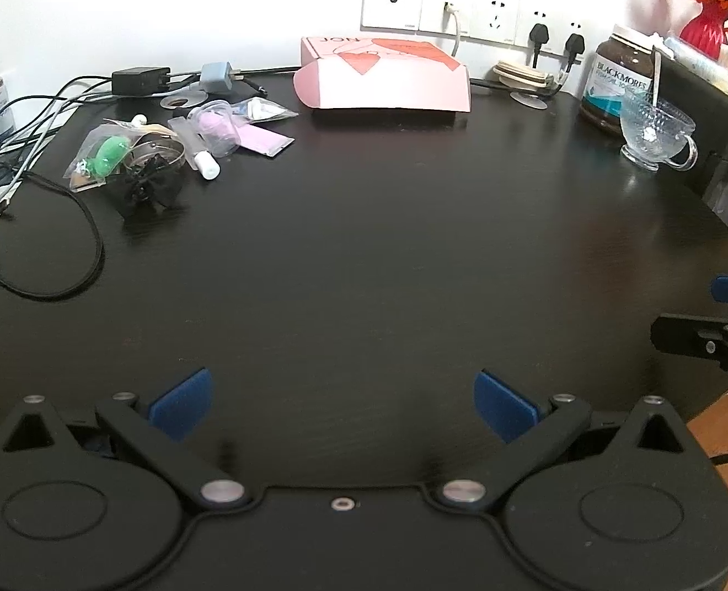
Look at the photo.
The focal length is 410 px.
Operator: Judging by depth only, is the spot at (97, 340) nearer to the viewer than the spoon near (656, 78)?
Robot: yes
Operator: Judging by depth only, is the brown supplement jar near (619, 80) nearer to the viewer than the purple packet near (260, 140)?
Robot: no
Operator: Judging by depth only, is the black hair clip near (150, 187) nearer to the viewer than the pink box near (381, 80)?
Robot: yes
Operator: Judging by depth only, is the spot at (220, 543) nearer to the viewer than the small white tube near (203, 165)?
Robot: yes
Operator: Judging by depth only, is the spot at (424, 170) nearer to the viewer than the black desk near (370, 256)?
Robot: no
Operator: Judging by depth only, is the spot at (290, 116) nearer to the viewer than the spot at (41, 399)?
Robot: no
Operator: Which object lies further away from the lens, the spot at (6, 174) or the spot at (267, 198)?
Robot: spot at (6, 174)
